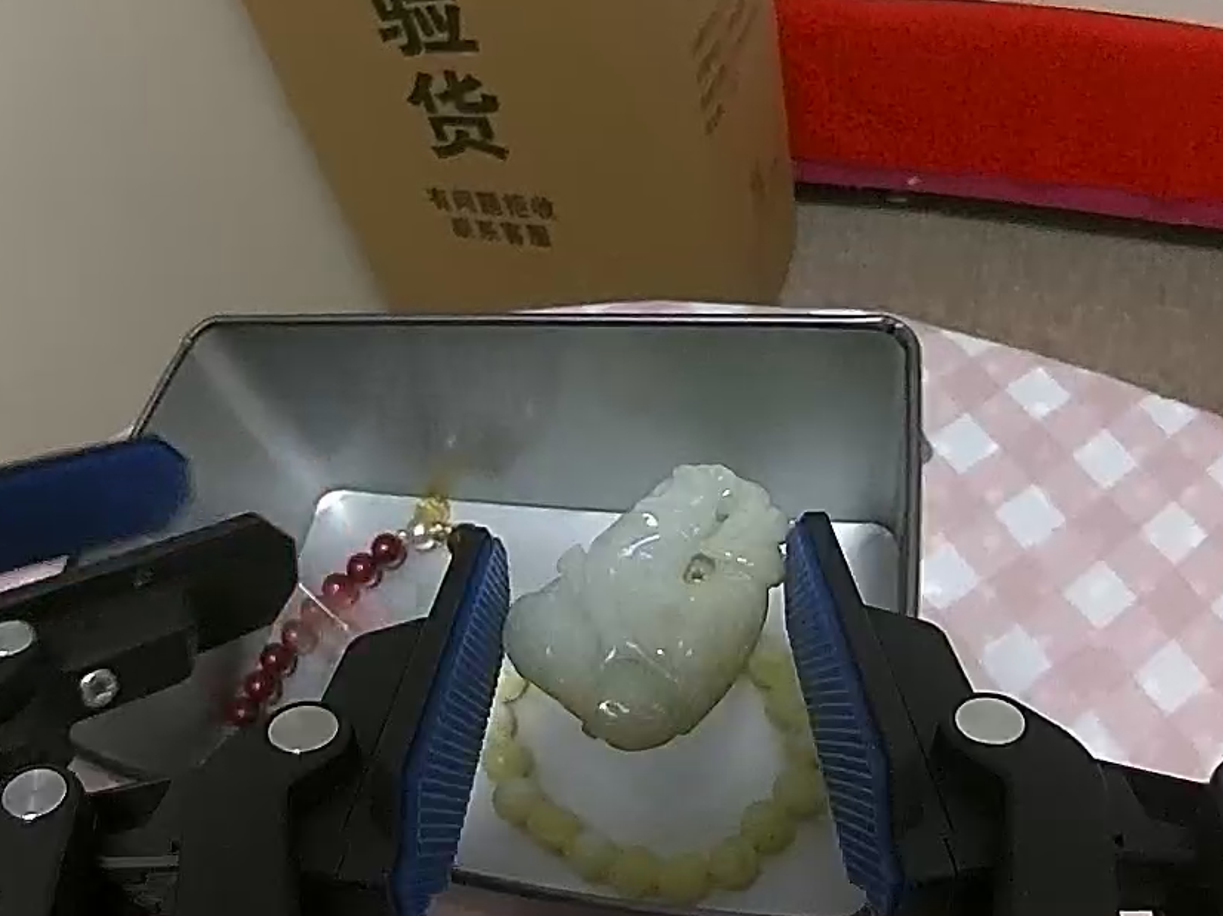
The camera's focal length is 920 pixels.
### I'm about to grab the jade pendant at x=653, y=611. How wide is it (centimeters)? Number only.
2.8

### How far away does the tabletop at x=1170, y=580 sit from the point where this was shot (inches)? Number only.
6.6

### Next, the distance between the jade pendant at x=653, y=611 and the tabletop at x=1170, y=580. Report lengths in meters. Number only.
0.123

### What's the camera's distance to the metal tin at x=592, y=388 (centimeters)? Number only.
17.1

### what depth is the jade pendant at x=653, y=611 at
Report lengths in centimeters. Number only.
12.1

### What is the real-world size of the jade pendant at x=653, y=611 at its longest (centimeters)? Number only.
4.2

